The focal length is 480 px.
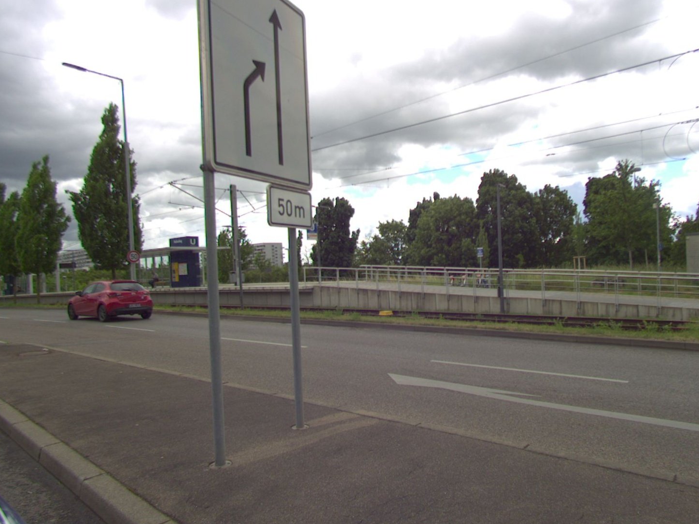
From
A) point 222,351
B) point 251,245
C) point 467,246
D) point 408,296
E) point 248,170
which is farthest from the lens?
point 251,245

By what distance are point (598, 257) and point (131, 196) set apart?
34036 millimetres

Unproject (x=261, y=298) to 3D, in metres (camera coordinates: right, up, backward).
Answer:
(-4.84, -1.96, -27.01)

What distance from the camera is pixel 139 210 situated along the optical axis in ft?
91.8

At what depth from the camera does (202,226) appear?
11.3ft

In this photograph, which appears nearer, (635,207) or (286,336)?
(286,336)

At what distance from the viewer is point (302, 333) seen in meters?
12.4

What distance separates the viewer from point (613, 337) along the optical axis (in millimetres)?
9113

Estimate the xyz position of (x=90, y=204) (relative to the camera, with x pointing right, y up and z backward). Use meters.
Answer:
(-13.30, 2.87, -25.72)

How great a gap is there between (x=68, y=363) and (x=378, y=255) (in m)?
34.7

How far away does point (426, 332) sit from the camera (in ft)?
39.5

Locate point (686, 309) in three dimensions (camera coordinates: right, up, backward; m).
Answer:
(10.13, -1.39, -13.85)

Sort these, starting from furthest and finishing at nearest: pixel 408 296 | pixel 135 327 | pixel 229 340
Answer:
pixel 408 296 > pixel 135 327 > pixel 229 340

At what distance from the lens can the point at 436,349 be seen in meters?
9.31

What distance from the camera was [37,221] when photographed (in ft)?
109

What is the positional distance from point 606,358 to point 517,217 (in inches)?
1408

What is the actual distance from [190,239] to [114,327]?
2032 cm

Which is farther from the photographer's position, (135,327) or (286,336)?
(135,327)

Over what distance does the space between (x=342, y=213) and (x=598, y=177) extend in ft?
91.6

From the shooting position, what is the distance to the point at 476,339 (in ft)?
34.1

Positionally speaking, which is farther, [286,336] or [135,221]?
[135,221]

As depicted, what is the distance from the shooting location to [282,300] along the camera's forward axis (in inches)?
1017

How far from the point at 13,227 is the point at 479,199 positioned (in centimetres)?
3772
